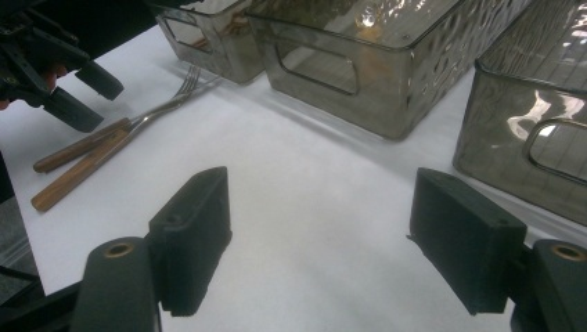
> How far away from the viewer does pixel (542, 219) sit? No need to be exact.
166 mm.
> i need the depth for pixel (579, 170)
No need to be exact.
138 mm.
> Find the distance between pixel (175, 240) and the camera. No need to be exact.
65 mm.
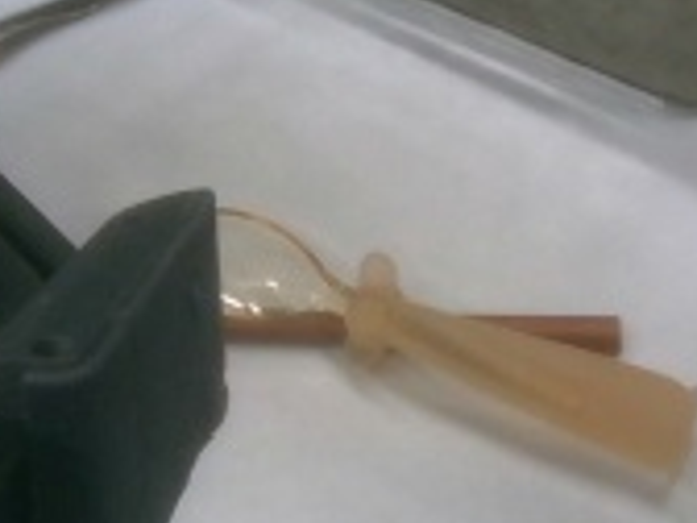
> How far away from the viewer does pixel (143, 292) sit? No need to be exact.
78 mm.
> i need the depth for pixel (491, 284)
No need to be exact.
225 mm.
> Find the distance between pixel (537, 280) and the camera. No need to be exact.
223 mm.
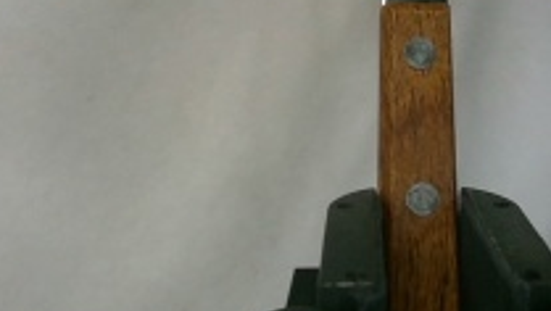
> How far away from the viewer does pixel (254, 299) sit? No need to be exact.
151 mm.
> i need the depth for pixel (180, 164)
No need to be exact.
163 mm.
> Find the distance between pixel (486, 270) and the camera. No need to be exact.
71 mm.
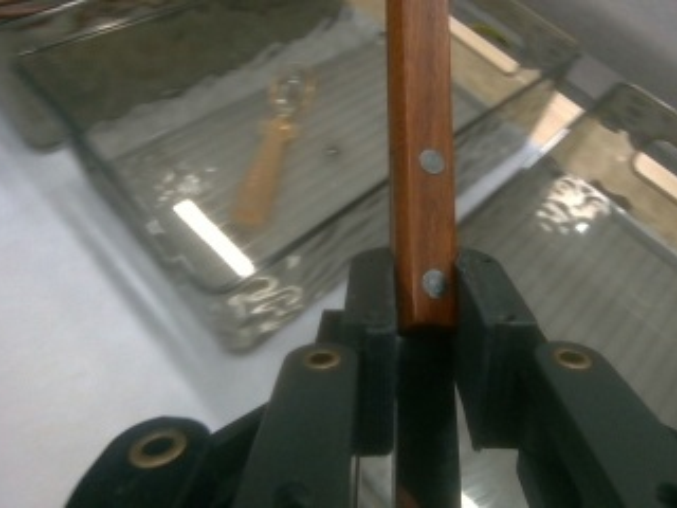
> How far away from the viewer does pixel (28, 151) sit? No need to be exact.
283 mm.
> i need the depth for pixel (616, 286)
No need to be exact.
272 mm.
> Find the distance between pixel (493, 240) and the camera. No need to be exact.
280 mm.
